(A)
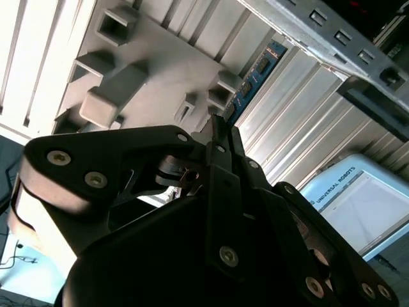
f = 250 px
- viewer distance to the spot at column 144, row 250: 0.064 m
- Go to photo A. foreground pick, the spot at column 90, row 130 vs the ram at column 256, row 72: the ram at column 256, row 72
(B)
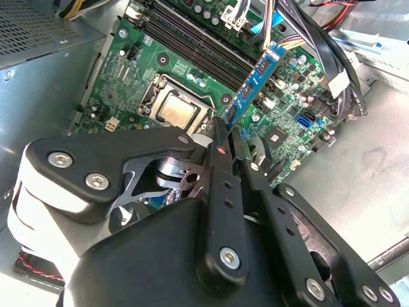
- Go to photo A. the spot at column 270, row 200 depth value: 0.098 m
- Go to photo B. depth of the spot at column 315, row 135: 0.284 m
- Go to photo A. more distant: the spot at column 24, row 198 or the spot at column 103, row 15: the spot at column 103, row 15
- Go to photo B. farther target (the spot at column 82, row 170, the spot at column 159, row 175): the spot at column 159, row 175
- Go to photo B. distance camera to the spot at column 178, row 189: 0.117 m
